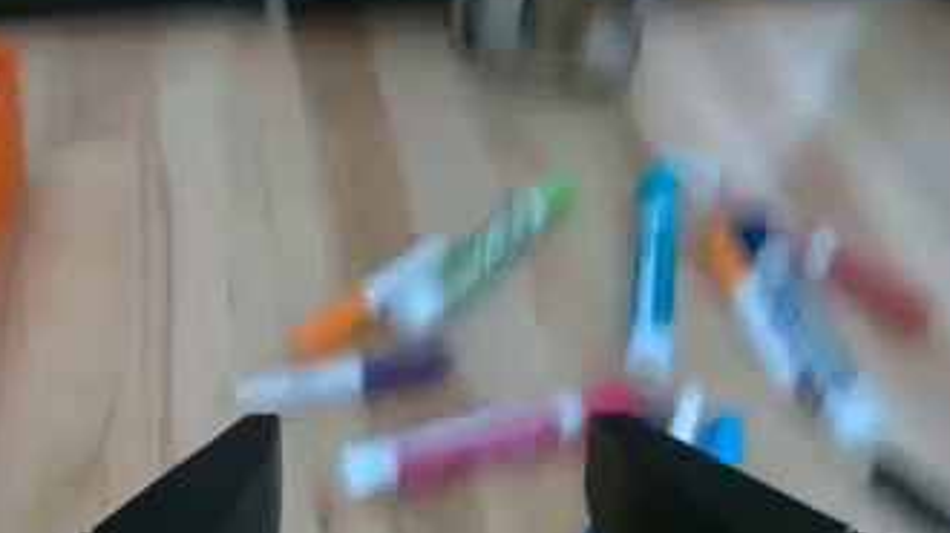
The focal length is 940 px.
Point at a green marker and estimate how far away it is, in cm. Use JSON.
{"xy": [534, 208], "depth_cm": 42.0}
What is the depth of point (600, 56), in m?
0.493
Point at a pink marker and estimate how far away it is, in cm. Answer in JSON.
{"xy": [413, 462], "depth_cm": 33.6}
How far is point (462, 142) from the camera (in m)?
0.469
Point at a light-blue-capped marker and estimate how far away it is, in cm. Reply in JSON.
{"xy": [660, 188], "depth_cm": 43.1}
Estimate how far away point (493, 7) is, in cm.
51.8
